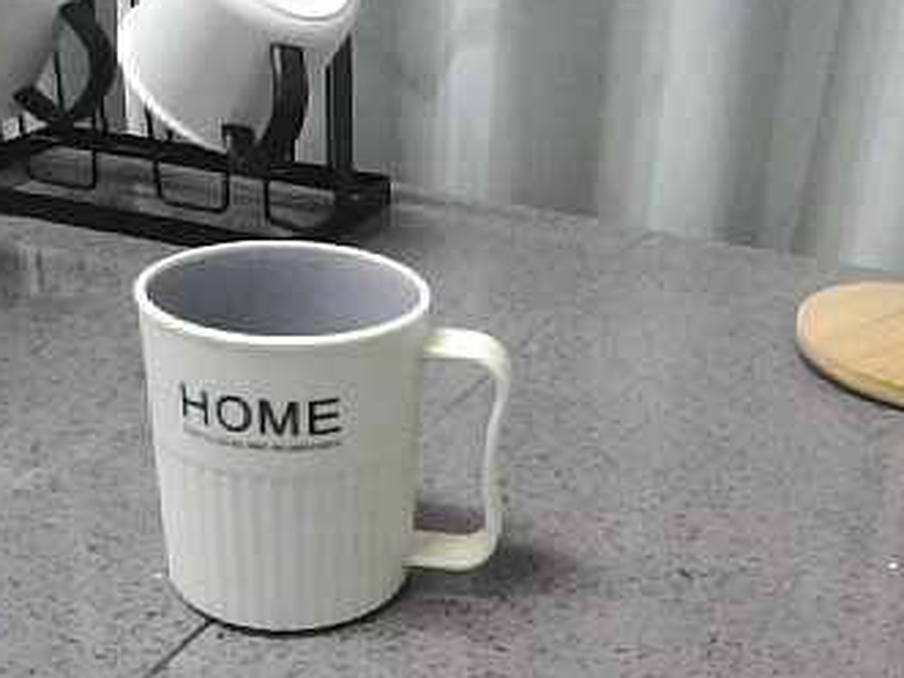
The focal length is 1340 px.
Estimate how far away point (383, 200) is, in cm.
76.2
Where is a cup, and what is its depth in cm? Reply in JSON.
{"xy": [288, 348], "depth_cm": 34.9}
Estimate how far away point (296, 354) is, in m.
0.350
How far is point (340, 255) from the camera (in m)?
0.405
